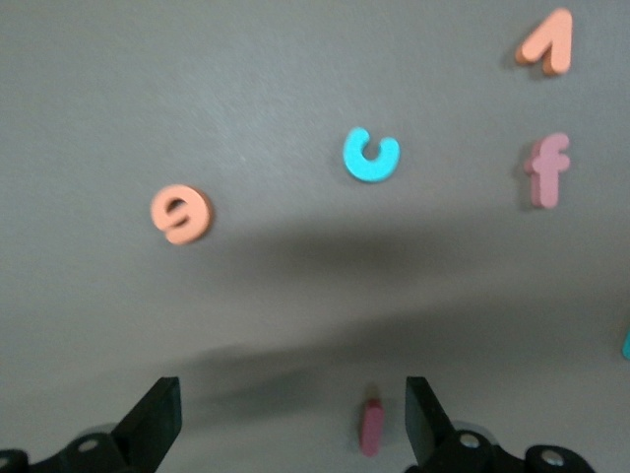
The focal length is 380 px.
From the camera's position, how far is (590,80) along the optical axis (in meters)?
0.18

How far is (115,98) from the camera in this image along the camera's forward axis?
0.568ft

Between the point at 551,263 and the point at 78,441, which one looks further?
the point at 551,263

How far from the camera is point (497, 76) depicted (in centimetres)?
17.5

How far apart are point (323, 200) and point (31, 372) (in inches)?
6.71

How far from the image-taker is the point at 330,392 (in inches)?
7.72

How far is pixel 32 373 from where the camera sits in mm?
191

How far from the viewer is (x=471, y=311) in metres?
0.19

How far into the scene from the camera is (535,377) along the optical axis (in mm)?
198

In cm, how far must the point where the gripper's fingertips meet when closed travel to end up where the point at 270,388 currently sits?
3.6

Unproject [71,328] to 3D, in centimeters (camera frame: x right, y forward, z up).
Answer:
(-12.3, 18.8, -4.4)

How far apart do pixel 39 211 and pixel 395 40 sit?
18.4 centimetres

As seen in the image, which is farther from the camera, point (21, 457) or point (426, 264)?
point (426, 264)

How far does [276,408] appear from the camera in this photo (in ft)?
0.65

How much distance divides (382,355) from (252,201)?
0.10 metres

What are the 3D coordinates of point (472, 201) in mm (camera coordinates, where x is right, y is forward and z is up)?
(74, 183, 19)

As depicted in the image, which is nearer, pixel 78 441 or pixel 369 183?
pixel 78 441

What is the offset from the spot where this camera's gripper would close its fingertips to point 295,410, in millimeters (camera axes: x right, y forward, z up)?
(-1, 33, -26)

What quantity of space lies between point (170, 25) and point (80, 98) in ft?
0.17

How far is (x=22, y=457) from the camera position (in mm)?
97

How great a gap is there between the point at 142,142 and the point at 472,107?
155 millimetres

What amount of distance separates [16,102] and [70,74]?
2.8 centimetres

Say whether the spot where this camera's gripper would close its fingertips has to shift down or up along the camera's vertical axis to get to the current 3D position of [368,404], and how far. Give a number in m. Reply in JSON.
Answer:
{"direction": "down", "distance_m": 0.022}

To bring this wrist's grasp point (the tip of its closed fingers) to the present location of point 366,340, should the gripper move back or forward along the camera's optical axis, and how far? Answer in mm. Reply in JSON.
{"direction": "forward", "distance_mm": 28}

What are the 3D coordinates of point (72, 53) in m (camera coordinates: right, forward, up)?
(-0.111, 0.170, 0.084)
